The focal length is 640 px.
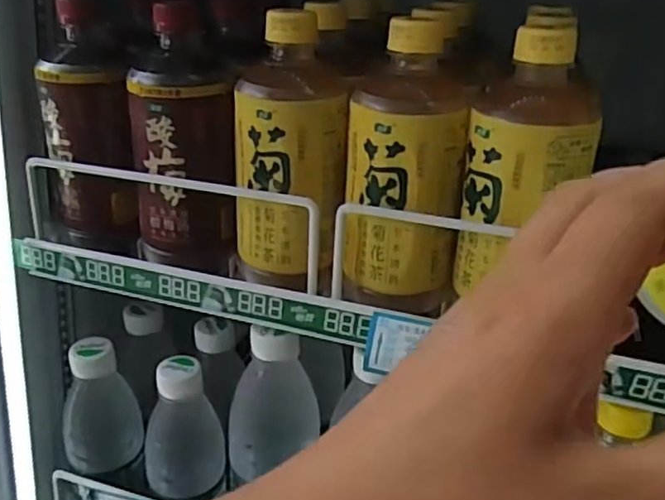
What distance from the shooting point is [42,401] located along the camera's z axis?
512 millimetres

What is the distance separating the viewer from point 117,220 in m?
0.440

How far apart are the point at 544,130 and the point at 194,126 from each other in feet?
0.658

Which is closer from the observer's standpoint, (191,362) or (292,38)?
(292,38)

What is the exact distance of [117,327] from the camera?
53.8cm

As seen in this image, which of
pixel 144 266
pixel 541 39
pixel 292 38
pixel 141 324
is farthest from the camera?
pixel 141 324

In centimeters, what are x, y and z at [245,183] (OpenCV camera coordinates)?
(-5.3, -4.1, 38.9)

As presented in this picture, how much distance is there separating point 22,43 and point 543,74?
0.343 metres

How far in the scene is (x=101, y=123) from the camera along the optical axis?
41.1 cm

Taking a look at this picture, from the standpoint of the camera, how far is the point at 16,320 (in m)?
0.466

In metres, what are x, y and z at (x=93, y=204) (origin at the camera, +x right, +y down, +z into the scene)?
(-0.164, -0.031, 0.436)

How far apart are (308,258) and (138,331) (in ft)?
0.712

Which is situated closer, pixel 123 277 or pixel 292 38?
pixel 292 38

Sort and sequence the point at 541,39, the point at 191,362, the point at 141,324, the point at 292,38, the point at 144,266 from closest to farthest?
the point at 541,39, the point at 292,38, the point at 144,266, the point at 191,362, the point at 141,324

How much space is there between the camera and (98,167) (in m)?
0.420

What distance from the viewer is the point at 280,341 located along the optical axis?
1.375 feet

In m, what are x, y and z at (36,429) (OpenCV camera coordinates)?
(-0.235, 0.142, 0.509)

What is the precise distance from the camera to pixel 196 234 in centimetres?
41.6

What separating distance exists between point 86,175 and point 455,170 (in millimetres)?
244

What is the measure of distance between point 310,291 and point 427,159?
0.109 meters

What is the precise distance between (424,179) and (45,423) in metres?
0.372

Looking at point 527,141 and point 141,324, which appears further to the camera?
point 141,324

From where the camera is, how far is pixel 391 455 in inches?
5.81
